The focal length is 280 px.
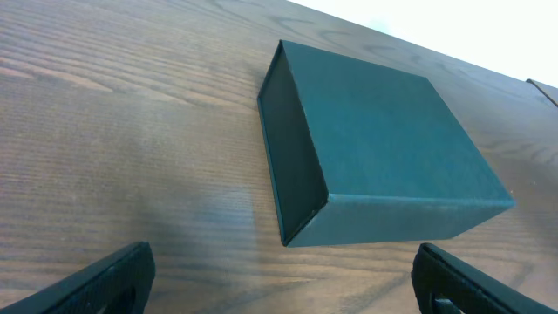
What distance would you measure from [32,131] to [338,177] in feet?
0.78

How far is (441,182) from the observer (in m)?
0.23

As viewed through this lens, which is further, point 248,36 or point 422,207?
point 248,36

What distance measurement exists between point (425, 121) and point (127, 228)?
28.1 cm

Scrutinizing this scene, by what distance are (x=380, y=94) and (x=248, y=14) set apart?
29.6 cm

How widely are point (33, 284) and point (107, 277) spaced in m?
0.14

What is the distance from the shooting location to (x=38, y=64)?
10.17 inches

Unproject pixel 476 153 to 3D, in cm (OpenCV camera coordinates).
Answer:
(19.7, -0.4, 28.3)

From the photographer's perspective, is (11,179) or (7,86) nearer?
(11,179)

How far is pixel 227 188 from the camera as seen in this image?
252mm

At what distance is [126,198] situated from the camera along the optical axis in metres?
0.21

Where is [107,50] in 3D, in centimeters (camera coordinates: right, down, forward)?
(-18.7, -11.5, 30.1)

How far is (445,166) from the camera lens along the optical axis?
0.815 feet

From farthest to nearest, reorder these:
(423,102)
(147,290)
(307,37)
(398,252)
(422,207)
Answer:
(307,37) → (423,102) → (398,252) → (422,207) → (147,290)

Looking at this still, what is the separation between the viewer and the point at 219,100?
1.038 feet

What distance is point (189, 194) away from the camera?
236mm

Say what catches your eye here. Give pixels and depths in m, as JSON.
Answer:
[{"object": "container", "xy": [383, 157], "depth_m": 0.223}]

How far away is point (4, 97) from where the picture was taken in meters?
0.23
